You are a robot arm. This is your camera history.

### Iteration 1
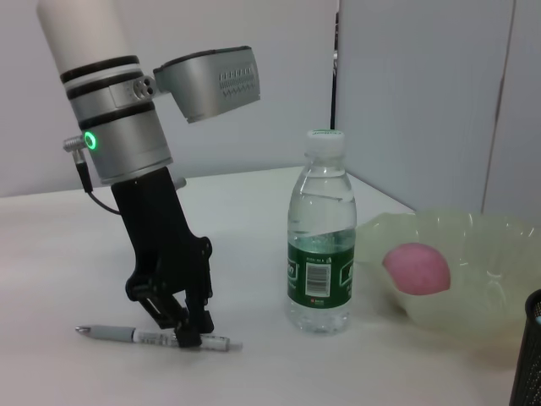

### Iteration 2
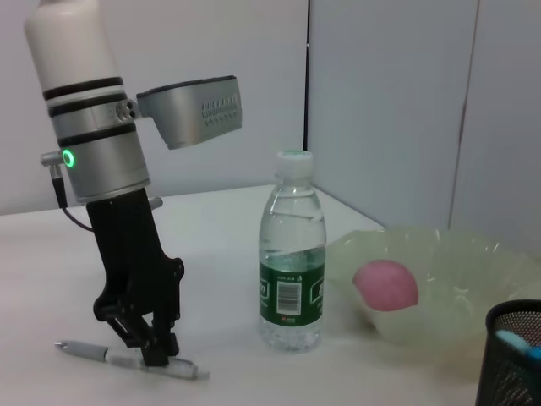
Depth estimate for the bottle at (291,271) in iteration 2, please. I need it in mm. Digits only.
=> 439
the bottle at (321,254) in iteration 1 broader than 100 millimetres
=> No.
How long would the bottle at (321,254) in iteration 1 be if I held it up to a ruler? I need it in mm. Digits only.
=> 182
